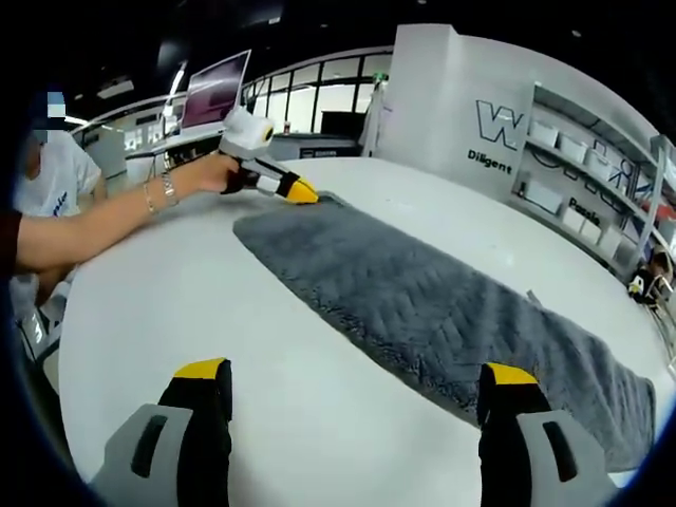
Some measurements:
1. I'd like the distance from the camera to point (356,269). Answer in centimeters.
approx. 22.1 cm
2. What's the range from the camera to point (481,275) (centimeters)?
approx. 23.6 cm
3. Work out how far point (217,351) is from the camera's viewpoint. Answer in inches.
approx. 5.1 in
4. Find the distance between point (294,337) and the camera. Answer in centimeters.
approx. 15.3 cm
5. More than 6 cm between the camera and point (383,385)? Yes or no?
yes
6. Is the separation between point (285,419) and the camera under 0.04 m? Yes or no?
no
